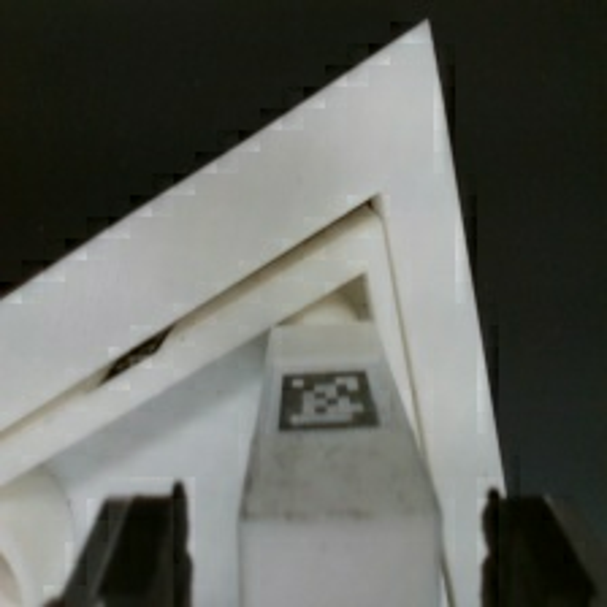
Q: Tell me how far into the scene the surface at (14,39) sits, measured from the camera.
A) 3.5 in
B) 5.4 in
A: B
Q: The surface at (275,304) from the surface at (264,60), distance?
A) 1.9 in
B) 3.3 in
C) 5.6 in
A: A
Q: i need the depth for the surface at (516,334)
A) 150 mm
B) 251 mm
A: A
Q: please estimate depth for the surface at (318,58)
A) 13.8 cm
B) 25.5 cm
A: A
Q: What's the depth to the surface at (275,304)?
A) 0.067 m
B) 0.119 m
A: B
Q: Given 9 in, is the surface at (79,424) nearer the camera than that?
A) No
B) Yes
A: B
